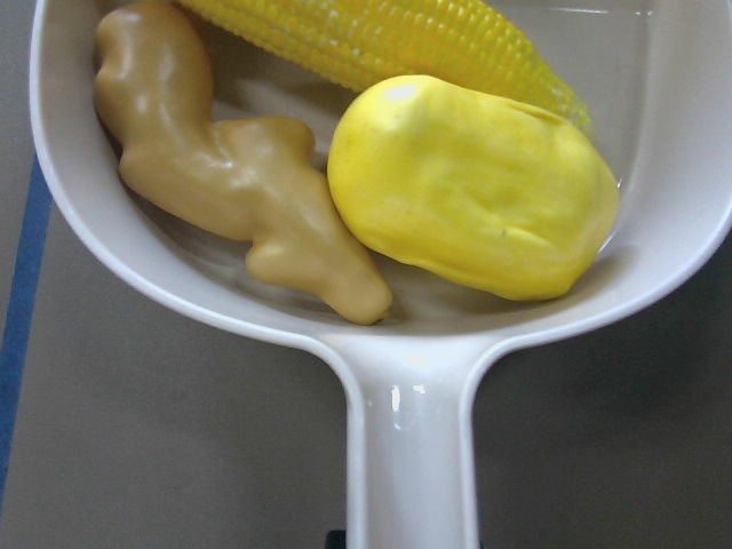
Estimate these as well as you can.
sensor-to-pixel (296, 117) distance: 20.3 centimeters
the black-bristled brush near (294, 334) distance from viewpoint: no black-bristled brush in this image
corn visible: yes
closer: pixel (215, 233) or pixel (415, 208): pixel (415, 208)
